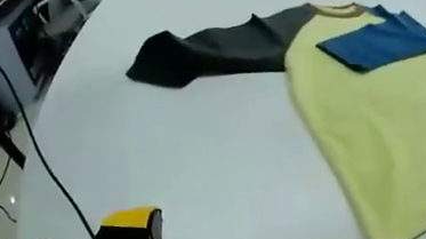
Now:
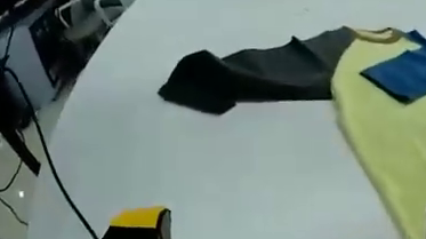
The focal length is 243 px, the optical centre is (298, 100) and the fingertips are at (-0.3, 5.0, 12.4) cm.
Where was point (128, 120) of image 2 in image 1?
[99, 101]
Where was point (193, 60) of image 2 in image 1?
[156, 40]
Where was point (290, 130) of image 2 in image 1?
[244, 101]
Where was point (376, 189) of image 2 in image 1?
[326, 156]
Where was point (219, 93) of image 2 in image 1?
[179, 70]
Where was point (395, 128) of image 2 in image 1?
[348, 98]
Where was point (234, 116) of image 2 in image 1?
[194, 90]
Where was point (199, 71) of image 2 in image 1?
[161, 51]
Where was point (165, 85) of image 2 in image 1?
[132, 66]
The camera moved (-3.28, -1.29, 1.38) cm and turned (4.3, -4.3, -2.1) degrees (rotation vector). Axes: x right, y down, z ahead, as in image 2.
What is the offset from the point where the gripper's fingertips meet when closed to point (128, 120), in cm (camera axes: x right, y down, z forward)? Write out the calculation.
Match in image 1: (99, 101)
Lens distortion: too large to triangulate
Depth by eye ≈ 24.3 cm
Right of the camera ≈ -20.7 cm
Down from the camera ≈ 2.5 cm
Offset = (right, down, depth) − fingertips = (-20.7, 2.5, 24.3) − (-0.3, 5.0, 12.4) = (-20.4, -2.5, 11.9) cm
Would closing now pinch that exact spot? no
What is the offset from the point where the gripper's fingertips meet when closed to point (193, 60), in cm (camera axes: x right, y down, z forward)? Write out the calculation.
Match in image 1: (156, 40)
Lens distortion: too large to triangulate
Depth by eye ≈ 27.9 cm
Right of the camera ≈ -13.0 cm
Down from the camera ≈ -5.0 cm
Offset = (right, down, depth) − fingertips = (-13.0, -5.0, 27.9) − (-0.3, 5.0, 12.4) = (-12.7, -10.0, 15.5) cm
Would closing now pinch that exact spot? no
